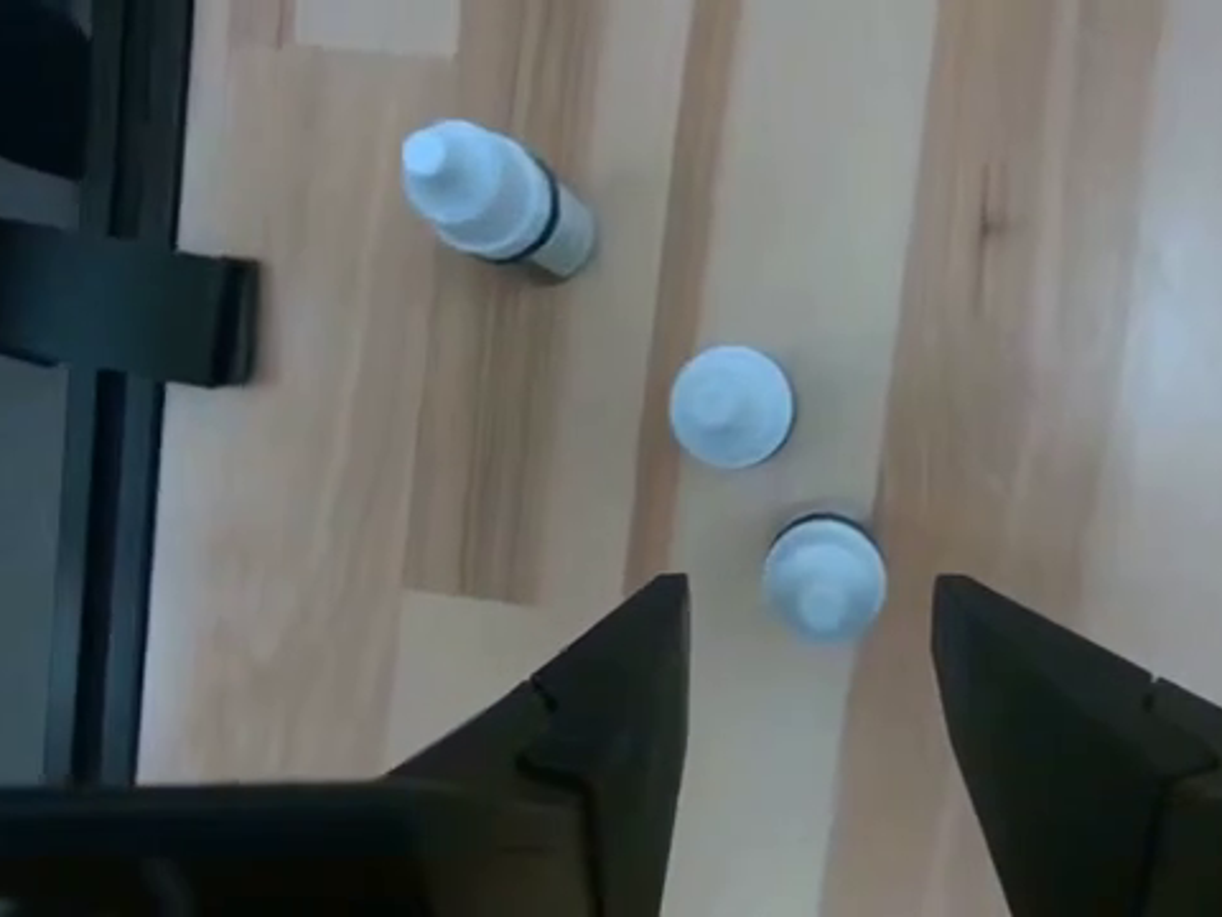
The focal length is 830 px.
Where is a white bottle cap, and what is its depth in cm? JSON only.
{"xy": [479, 187], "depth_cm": 11.4}
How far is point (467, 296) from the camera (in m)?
0.157
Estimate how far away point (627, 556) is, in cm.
15.6
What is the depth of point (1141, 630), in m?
0.146
